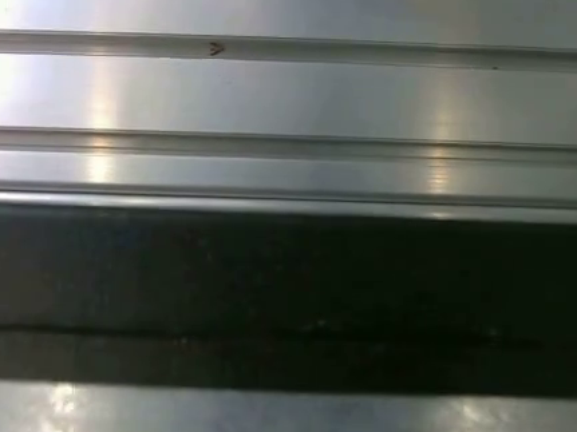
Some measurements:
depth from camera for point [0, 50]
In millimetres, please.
202 mm
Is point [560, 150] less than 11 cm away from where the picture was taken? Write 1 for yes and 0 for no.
0
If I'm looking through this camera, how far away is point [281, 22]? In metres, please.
0.212 m
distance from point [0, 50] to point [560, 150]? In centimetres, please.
22.9 cm
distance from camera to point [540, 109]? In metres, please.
0.220 m
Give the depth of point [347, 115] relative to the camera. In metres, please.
0.214 m
